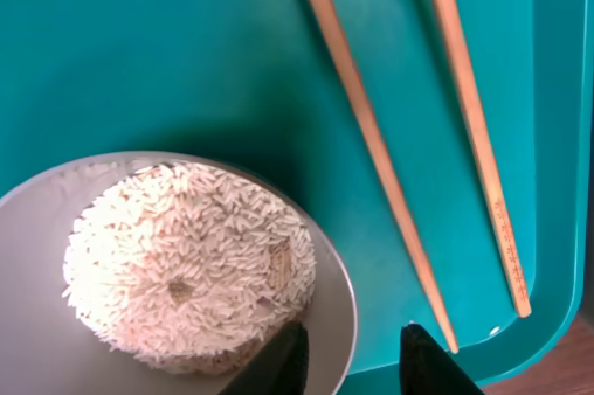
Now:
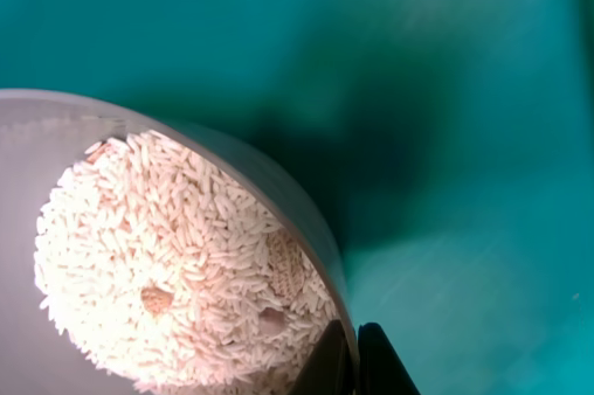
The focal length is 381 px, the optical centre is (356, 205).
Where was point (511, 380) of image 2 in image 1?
hidden
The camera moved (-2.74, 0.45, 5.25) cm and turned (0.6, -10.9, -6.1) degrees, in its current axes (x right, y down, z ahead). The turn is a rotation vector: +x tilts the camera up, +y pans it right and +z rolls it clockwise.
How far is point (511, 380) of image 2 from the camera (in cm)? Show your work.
In image 1: hidden, so can't triangulate
Depth by eye ~ 13.0 cm
